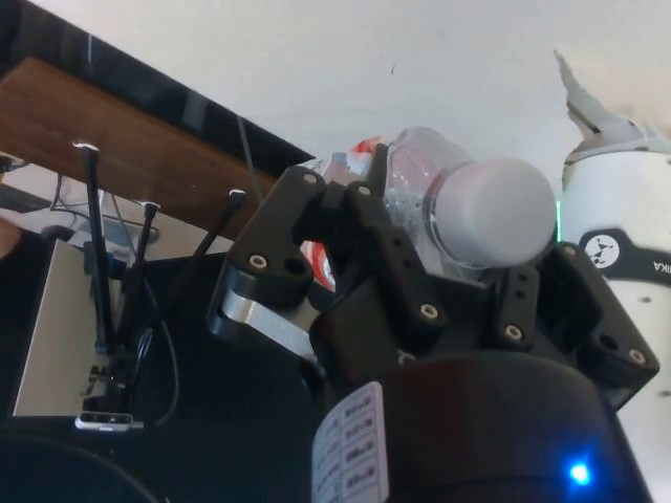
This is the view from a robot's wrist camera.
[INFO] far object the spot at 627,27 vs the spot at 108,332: The spot at 108,332
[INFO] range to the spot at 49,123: 98.8 centimeters
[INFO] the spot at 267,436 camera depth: 154.4 centimeters
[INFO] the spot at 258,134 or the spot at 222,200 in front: The spot at 258,134
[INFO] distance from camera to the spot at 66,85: 86.0 centimeters
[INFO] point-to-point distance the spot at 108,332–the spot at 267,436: 59.9 centimeters
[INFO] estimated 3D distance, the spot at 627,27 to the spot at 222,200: 82.4 centimeters
